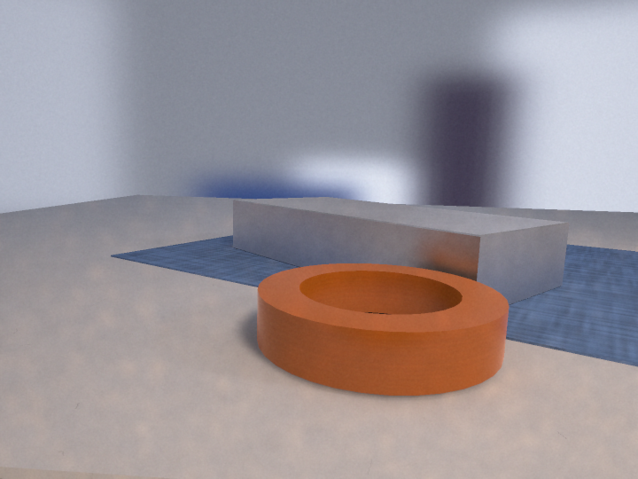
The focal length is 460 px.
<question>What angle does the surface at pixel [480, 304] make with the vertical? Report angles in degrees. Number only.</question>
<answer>90</answer>
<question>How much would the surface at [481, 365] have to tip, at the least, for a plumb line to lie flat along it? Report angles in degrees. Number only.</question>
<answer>0</answer>
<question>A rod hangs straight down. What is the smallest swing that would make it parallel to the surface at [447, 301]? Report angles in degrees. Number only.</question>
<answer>0</answer>
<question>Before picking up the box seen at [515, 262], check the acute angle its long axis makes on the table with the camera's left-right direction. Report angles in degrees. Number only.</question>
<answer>49</answer>
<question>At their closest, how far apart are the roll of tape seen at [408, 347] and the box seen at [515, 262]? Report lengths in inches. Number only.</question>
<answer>0.3</answer>
